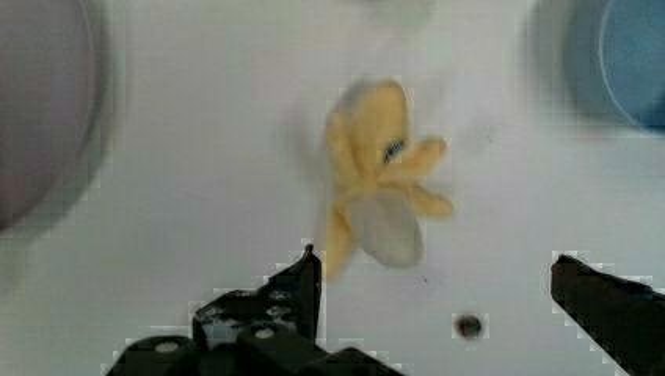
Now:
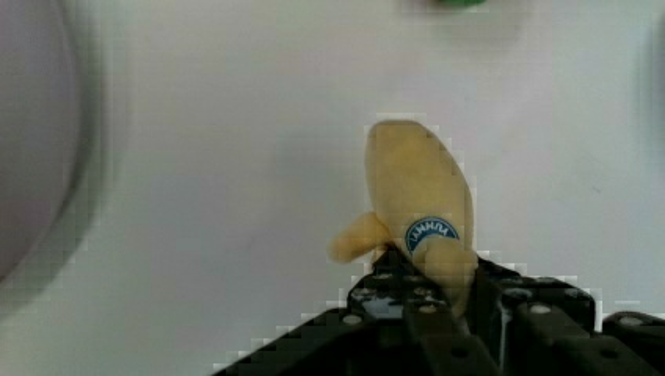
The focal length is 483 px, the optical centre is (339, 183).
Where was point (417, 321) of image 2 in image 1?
on the gripper
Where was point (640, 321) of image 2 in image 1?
on the gripper
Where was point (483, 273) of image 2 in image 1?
on the gripper
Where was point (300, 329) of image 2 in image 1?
on the gripper
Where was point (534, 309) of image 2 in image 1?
on the gripper
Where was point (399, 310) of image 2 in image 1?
on the gripper
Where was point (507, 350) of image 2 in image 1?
on the gripper
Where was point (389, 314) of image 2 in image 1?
on the gripper
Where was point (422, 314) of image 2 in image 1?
on the gripper
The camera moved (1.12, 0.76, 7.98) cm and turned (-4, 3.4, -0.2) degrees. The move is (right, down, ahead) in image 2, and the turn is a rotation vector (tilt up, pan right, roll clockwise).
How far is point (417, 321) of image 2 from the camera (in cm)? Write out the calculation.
Same point in image 1: it moves with the camera, so can't triangulate
Estimated depth ≈ 10.5 cm
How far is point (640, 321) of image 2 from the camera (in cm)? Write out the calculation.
Same point in image 1: it moves with the camera, so can't triangulate
Estimated depth ≈ 11.2 cm
